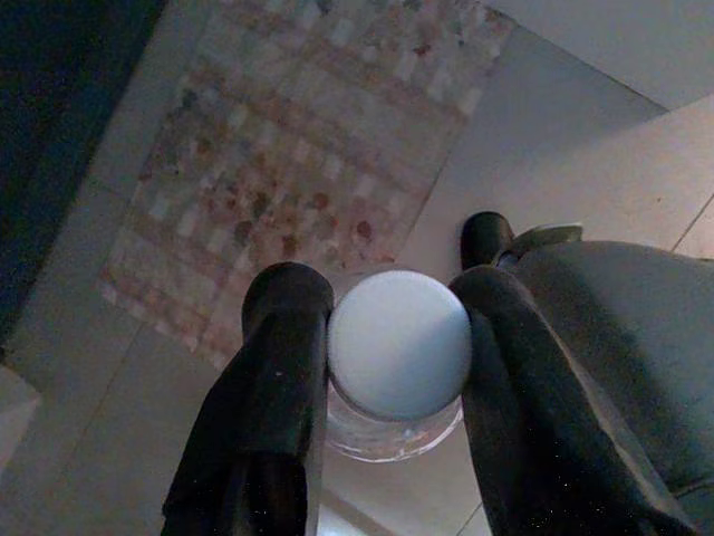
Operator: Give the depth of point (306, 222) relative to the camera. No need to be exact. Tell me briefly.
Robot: I'd say 0.65 meters.
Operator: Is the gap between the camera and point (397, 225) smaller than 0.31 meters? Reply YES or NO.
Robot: NO.
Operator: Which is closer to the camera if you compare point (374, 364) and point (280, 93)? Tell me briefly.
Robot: I'd say point (374, 364).
